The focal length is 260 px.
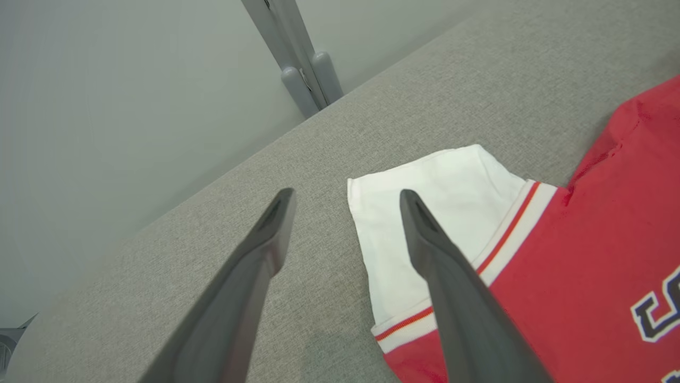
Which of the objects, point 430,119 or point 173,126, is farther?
point 173,126

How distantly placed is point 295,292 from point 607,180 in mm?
248

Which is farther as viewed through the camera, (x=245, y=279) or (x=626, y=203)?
(x=626, y=203)

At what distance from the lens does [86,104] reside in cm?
41.1

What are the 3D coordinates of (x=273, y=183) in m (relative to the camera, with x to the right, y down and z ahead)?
(-0.067, 0.000, 0.265)

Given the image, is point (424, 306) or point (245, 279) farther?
point (424, 306)

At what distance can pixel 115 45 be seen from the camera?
0.38 m

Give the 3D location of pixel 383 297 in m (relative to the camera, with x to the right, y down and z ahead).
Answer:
(0.032, 0.082, 0.187)

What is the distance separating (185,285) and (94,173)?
45.3 cm

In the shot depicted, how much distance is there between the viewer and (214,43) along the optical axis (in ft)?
1.44

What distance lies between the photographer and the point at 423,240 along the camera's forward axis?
0.265 feet

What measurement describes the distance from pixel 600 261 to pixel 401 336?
5.52 inches

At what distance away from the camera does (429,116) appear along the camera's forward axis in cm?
25.3

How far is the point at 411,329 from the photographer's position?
0.566ft

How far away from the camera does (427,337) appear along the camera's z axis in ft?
0.54

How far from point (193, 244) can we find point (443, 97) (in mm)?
288

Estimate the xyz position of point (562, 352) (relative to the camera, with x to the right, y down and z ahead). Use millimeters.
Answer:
(131, 100, 145)

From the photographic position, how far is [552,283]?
0.17 m

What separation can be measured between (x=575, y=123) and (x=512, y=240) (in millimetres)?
121

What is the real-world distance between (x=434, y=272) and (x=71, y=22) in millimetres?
527

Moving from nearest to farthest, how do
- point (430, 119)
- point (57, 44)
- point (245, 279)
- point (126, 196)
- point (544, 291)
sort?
point (245, 279), point (544, 291), point (430, 119), point (57, 44), point (126, 196)

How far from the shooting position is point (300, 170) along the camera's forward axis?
0.26 metres

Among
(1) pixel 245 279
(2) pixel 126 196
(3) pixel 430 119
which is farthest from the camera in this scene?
(2) pixel 126 196
